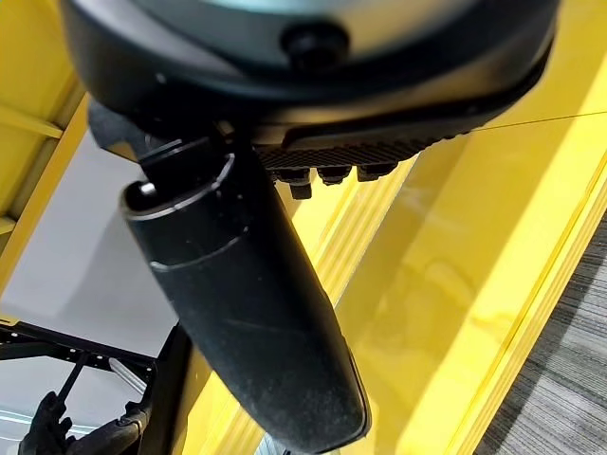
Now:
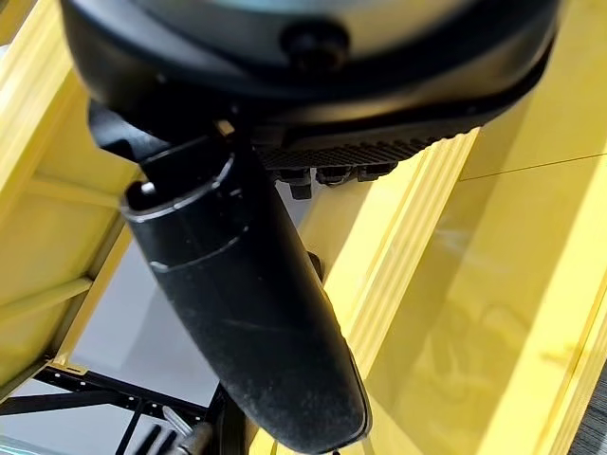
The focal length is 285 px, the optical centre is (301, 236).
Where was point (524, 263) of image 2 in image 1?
[482, 226]
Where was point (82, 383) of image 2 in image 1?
[14, 334]
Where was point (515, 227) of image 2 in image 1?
[479, 189]
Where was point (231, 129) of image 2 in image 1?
on the gripper
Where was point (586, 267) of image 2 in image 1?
[542, 232]
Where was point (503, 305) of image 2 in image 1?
[457, 265]
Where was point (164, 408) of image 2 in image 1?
[111, 360]
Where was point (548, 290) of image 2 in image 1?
[502, 252]
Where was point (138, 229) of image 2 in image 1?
on the gripper
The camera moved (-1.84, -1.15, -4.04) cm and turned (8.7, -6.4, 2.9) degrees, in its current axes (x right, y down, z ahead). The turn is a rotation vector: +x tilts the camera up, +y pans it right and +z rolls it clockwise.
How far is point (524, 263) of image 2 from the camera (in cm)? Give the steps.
Same point in image 1: (482, 226)
Lens distortion: small
Without the rotation = (482, 226) rotated by (-8.7, 6.4, -2.9) degrees = (531, 260)
Shift in x = 531 − 524 = 7 px, too small to triangulate
Estimated depth ≈ 52.6 cm
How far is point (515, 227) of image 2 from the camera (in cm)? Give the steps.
Same point in image 1: (479, 189)
Lens distortion: small
Without the rotation = (479, 189) rotated by (-8.7, 6.4, -2.9) degrees = (521, 220)
Shift in y = 220 − 227 = -7 px, too small to triangulate
Estimated depth ≈ 57.1 cm
